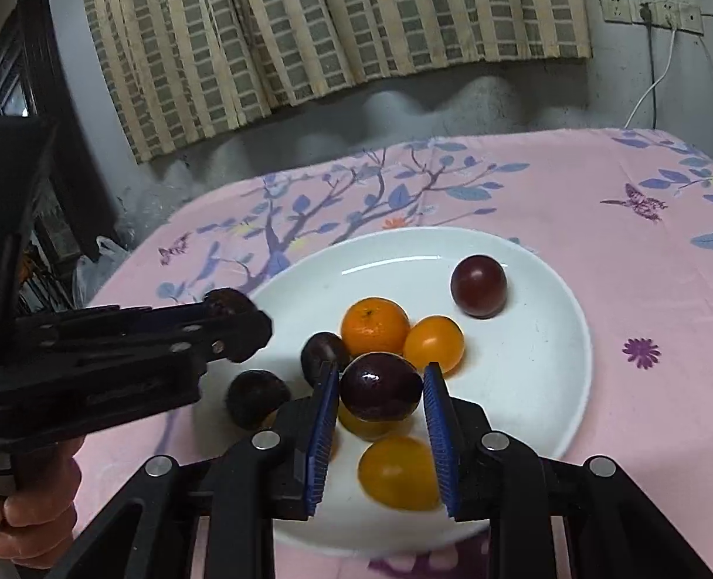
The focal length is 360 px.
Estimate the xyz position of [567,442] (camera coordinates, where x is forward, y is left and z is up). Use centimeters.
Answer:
(12.9, -9.2, -6.9)

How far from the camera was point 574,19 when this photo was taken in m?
0.494

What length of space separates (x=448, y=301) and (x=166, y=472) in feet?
0.746

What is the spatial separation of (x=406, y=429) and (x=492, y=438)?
11.1 centimetres

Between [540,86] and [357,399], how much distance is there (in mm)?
940

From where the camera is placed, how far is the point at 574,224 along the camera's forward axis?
11.32 inches

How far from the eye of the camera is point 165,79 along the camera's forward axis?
0.866 metres

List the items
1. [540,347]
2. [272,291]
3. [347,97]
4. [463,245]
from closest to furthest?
[540,347] → [463,245] → [272,291] → [347,97]

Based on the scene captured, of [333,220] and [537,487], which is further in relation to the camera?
[333,220]

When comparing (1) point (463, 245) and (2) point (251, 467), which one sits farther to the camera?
(1) point (463, 245)

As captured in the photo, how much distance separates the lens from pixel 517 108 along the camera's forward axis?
0.782 metres

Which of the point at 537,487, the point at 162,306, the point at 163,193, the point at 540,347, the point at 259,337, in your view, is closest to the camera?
the point at 537,487

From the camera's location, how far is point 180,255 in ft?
1.570

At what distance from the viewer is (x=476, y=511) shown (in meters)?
0.065

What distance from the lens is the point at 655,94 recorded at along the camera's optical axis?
1.930ft

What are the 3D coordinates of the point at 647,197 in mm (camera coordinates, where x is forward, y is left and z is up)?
(278, -303, 96)

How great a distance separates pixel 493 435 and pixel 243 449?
6.0cm

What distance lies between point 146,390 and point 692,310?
1.004 feet

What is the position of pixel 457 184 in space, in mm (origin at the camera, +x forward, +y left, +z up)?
(396, -116, 122)

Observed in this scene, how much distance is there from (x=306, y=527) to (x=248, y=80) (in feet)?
2.841

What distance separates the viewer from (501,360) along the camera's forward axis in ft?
0.689

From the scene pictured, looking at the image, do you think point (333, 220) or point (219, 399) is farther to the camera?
point (333, 220)

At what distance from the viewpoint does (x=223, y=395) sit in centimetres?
23.2
